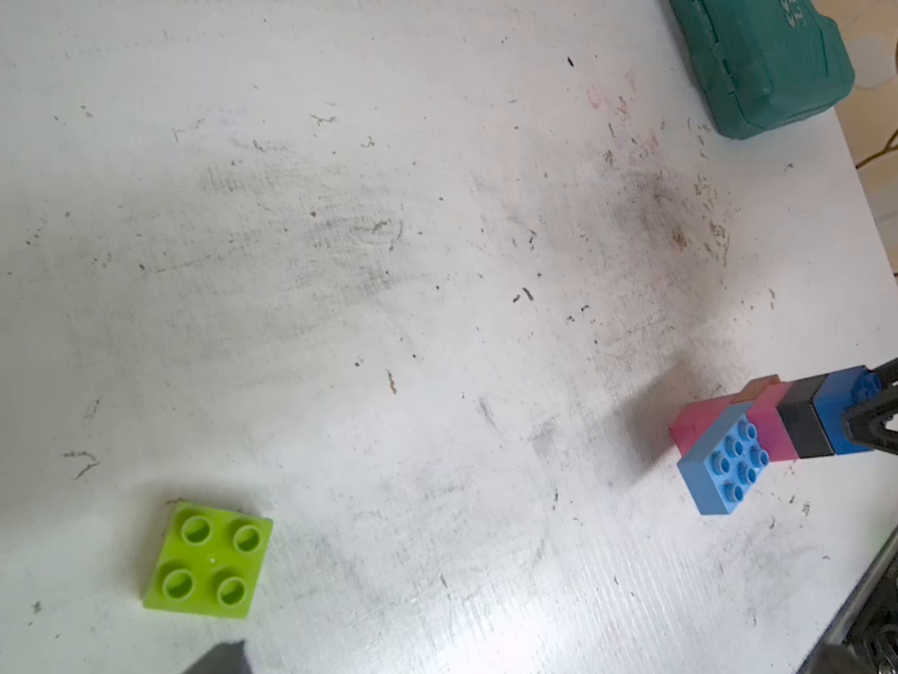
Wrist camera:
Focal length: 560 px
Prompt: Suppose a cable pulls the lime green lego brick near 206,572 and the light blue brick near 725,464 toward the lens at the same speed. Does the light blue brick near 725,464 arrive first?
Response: No.

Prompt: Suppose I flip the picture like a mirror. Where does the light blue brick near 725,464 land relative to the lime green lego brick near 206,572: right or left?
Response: Left.

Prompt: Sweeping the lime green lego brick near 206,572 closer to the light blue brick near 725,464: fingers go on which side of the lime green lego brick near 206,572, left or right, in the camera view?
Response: Left.

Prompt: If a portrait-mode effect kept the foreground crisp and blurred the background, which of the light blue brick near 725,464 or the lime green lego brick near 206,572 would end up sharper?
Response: The lime green lego brick.

